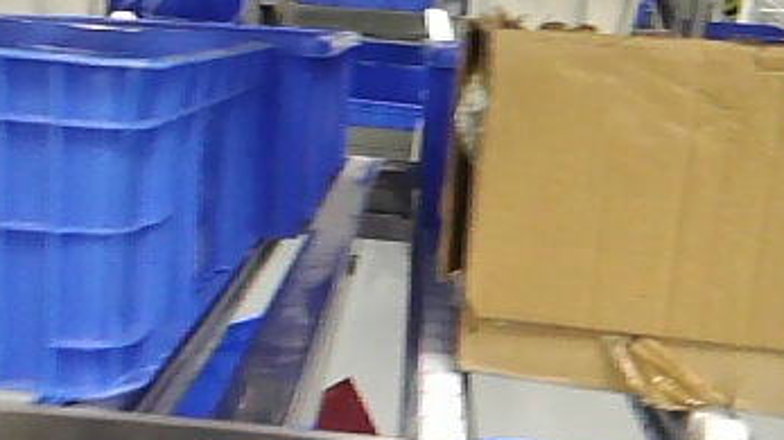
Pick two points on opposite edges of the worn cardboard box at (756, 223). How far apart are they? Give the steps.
Actual span ≈ 19.2 cm
Edge pixels: (747, 406), (766, 48)
Apparent span = √((766 - 747)² + (406 - 48)²) = 359 px
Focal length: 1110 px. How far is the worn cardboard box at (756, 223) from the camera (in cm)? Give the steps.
Depth = focal length · actual span / apparent span = 1110 · 19.2 / 359 = 59.4 cm
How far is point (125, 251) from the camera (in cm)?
52.7
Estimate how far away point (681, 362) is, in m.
0.605
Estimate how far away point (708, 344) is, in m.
0.603
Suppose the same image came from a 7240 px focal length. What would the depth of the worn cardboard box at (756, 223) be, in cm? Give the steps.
Depth = focal length · actual span / apparent span = 7240 · 19.2 / 359 = 387.2 cm
